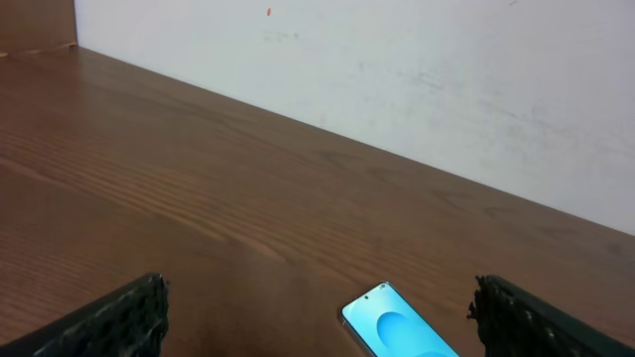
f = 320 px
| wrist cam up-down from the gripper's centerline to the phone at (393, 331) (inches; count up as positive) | -6.7 |
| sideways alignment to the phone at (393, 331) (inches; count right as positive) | 2.5 |
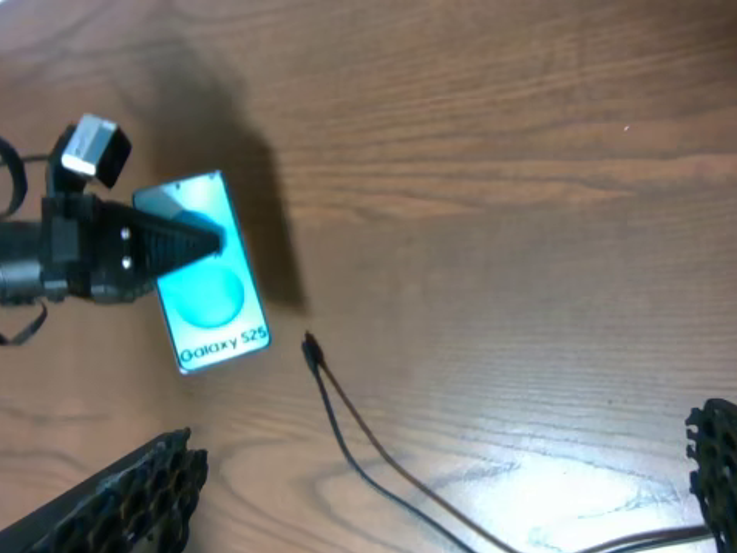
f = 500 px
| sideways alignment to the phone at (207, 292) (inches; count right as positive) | -6.5 |
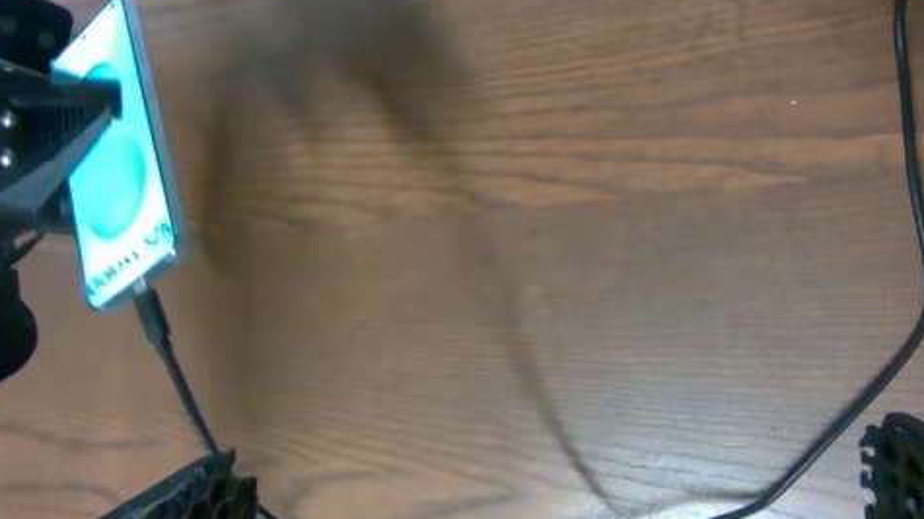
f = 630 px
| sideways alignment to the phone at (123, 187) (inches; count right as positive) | -7.4 |
